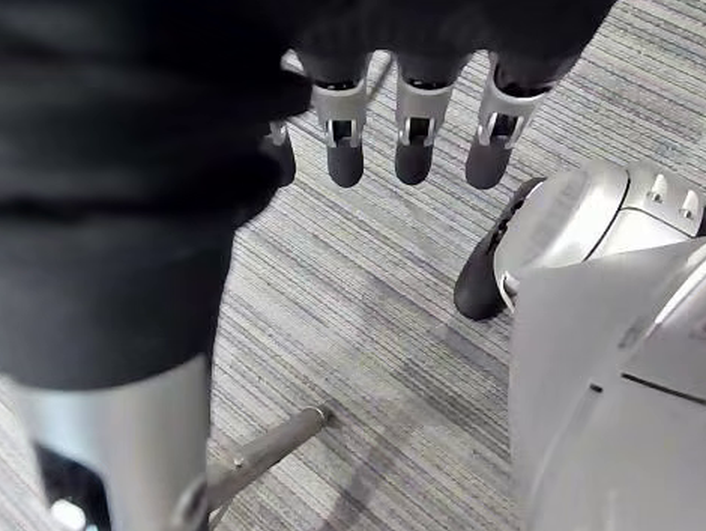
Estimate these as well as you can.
When you look at this photo, can you tell me which of the two, point (314,385) or point (666,408), is positioned farther away from the camera that took it? Point (314,385)
When you look at this photo, can you tell me which of the two, point (301,420) or point (202,333), is positioned farther away from the camera that took it? Point (301,420)
When you look at this photo, can you tell me which of the two, point (191,226) or point (224,409), is positioned farther away from the camera that took it? Point (224,409)
